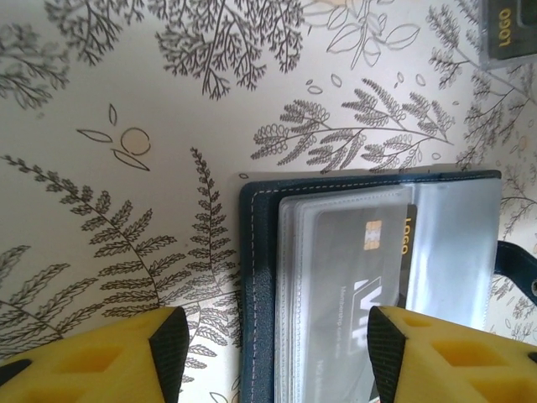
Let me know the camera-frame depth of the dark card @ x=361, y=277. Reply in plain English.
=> Maybe 0.123 m.
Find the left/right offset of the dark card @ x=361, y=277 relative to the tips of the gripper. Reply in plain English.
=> Something like 0.032 m right.
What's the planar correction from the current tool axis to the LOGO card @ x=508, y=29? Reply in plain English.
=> Move the gripper 0.107 m right and 0.078 m up.
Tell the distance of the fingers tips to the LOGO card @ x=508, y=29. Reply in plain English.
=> 0.166 m, roughly.
